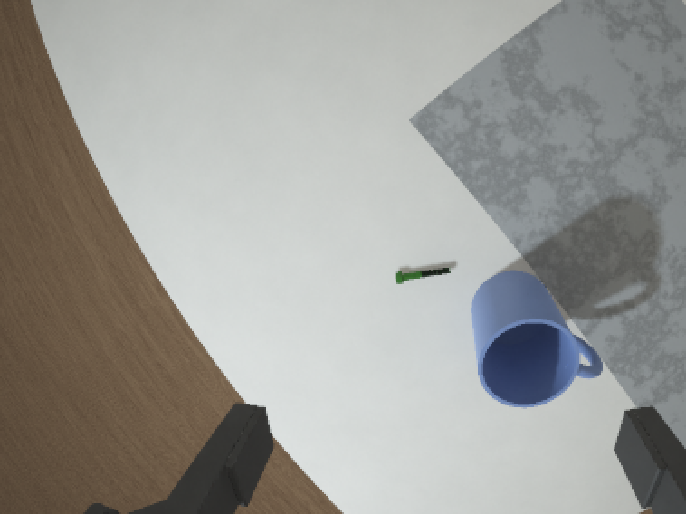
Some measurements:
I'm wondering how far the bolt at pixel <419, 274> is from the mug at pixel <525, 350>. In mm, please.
Roughly 112 mm.
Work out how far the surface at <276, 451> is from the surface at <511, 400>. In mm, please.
Just about 1359 mm.
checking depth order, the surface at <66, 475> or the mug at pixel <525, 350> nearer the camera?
Closer: the mug at pixel <525, 350>
